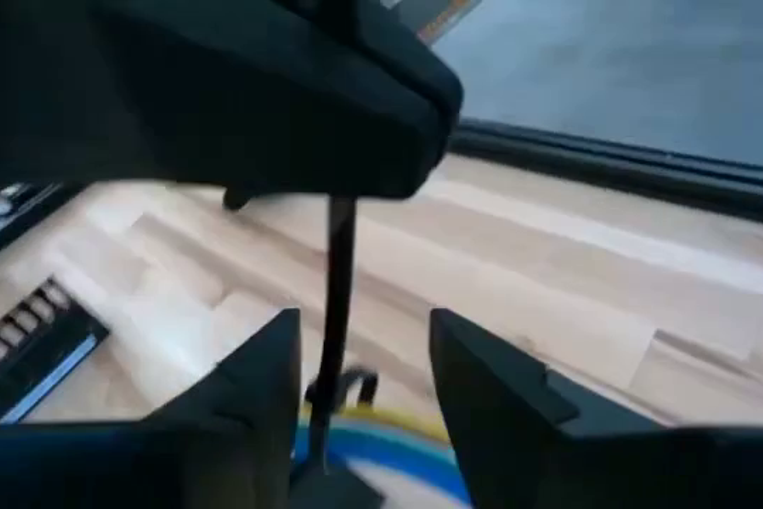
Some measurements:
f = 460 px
How far must the jaws travel forward to reach the level of the black strip @ <719, 185>?
17.7 centimeters ahead.
Camera view: the black strip @ <719, 185> left or right of the gripper?
The answer is right.
